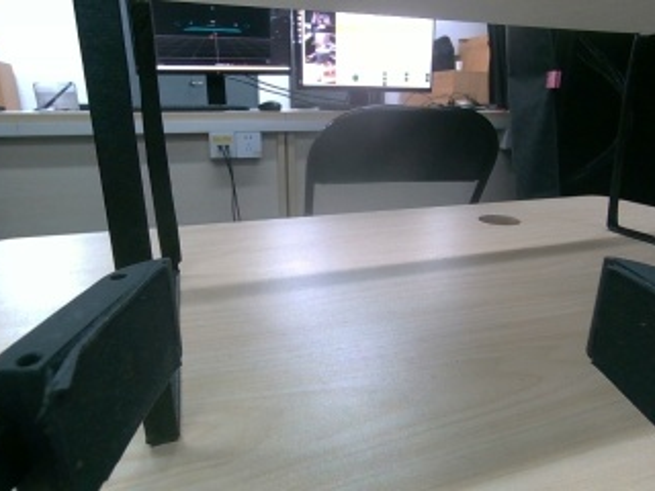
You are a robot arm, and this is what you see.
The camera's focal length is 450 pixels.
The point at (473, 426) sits 0.6 feet from the camera.
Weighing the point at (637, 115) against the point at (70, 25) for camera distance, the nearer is the point at (637, 115).
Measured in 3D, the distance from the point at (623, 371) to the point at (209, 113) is 5.0 feet.
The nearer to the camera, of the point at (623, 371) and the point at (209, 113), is the point at (623, 371).
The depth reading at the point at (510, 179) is 5.8 feet.
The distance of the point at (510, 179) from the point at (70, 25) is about 12.8 feet.
